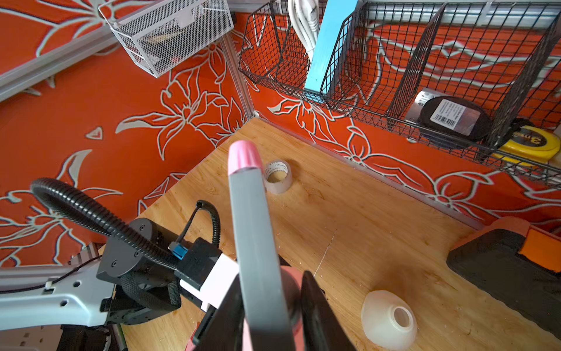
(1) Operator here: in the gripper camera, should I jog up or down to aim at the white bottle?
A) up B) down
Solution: B
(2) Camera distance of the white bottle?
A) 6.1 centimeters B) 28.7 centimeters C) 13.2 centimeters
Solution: B
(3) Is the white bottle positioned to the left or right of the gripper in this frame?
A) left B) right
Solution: B
